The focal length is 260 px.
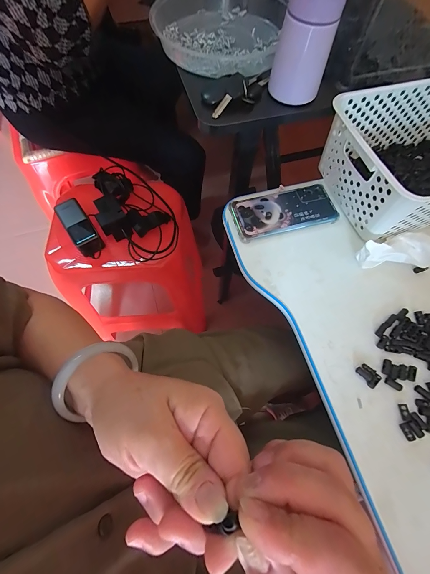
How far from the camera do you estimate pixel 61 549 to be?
167mm

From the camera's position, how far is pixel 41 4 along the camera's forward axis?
1.413ft

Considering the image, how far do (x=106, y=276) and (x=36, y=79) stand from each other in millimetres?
442

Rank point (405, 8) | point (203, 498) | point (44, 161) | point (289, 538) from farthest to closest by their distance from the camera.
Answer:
point (44, 161) → point (405, 8) → point (203, 498) → point (289, 538)

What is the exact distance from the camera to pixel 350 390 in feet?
1.085

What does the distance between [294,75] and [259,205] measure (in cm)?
18.0

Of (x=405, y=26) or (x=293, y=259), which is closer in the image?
(x=293, y=259)

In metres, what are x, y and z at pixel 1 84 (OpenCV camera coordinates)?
(-0.449, -0.426, 0.556)

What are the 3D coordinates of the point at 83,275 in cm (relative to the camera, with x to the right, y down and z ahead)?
(-31.3, -2.6, 63.2)

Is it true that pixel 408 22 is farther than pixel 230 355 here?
Yes

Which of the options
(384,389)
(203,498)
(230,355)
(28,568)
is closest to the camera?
(203,498)

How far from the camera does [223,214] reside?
0.437 meters

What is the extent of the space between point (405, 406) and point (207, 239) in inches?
38.05

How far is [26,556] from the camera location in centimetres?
15.3

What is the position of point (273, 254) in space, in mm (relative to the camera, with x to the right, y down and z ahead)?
(88, -50, 400)

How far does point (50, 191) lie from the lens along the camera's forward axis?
82.1cm

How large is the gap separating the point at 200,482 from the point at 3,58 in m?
0.799

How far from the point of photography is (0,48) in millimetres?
520

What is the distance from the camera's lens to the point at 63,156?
2.412ft

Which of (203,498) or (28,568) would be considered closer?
(203,498)

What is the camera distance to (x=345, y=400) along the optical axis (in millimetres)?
326

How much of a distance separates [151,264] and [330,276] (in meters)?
0.381

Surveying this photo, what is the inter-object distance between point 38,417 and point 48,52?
0.595 metres
